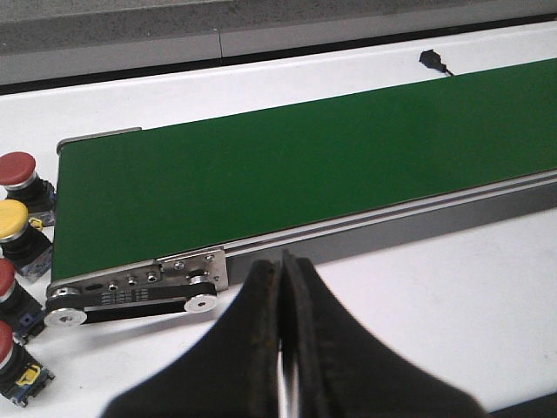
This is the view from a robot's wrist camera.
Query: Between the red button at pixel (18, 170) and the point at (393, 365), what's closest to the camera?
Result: It looks like the point at (393, 365) is nearer.
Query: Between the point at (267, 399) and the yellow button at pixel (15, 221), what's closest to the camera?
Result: It looks like the point at (267, 399) is nearer.
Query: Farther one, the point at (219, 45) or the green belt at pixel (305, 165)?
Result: The more distant is the point at (219, 45).
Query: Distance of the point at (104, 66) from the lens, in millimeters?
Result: Around 566 mm.
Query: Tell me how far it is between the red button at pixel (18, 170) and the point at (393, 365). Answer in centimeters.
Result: Roughly 40.0 cm in a straight line.
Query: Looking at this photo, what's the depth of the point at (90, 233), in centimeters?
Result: 34.3 cm.
